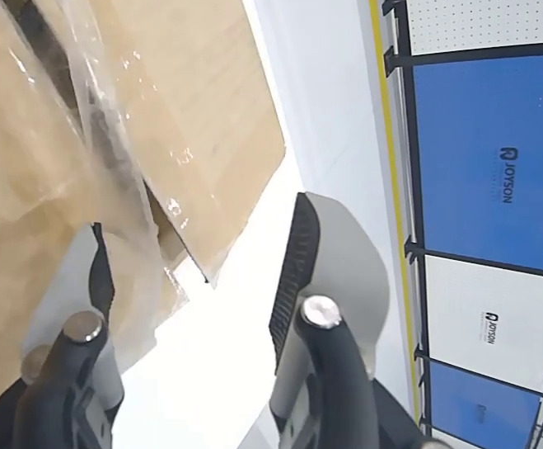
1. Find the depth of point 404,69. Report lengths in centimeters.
239.5 centimeters.
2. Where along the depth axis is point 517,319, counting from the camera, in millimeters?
3147 millimeters.
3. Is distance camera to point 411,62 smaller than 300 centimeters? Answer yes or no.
Yes.
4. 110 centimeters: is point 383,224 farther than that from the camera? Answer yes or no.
Yes.
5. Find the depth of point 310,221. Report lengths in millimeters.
111 millimeters.
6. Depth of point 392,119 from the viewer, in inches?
102.6 inches.
